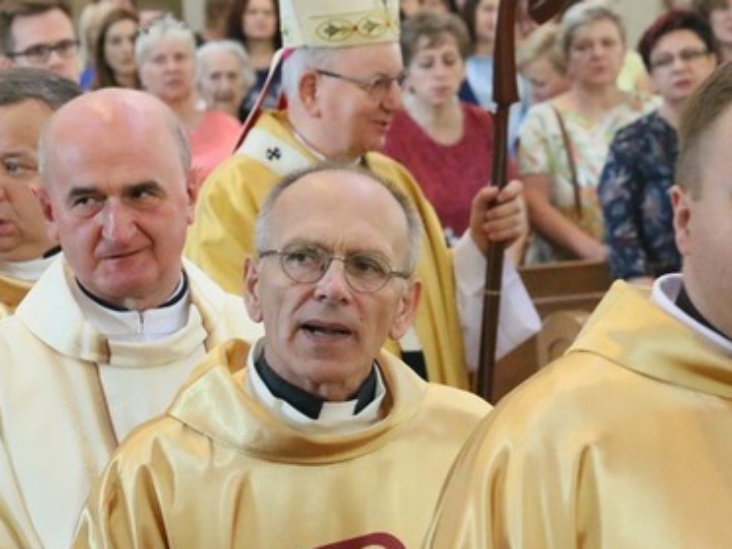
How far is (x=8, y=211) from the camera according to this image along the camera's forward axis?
438 cm

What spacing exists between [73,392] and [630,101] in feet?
14.1

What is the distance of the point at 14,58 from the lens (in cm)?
646

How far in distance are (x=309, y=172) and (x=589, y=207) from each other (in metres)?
4.17

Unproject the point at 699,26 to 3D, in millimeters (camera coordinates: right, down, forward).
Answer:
(1070, -796, 7137)

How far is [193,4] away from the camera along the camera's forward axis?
17.3 meters

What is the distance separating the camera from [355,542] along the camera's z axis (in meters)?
3.31

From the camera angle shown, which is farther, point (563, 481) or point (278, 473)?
point (278, 473)

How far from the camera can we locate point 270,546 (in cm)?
329

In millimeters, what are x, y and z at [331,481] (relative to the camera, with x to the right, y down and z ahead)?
(-52, 313, 3318)

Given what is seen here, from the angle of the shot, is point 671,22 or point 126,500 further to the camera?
point 671,22

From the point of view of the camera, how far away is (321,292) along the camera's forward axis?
3.24 metres

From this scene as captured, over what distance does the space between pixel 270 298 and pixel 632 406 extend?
2.50ft

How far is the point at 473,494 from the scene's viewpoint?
2665 mm

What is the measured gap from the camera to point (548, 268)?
6502 millimetres

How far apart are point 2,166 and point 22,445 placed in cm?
76

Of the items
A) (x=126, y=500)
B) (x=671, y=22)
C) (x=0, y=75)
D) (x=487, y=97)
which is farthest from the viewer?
(x=487, y=97)

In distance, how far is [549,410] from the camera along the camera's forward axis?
2691 mm

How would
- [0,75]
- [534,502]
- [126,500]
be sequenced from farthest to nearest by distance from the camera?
[0,75] > [126,500] > [534,502]

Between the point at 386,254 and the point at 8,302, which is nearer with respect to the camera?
the point at 386,254

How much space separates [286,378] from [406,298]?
0.24 m

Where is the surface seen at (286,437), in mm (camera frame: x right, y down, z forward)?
(-119, 244, 3277)

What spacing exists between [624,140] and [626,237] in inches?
14.1
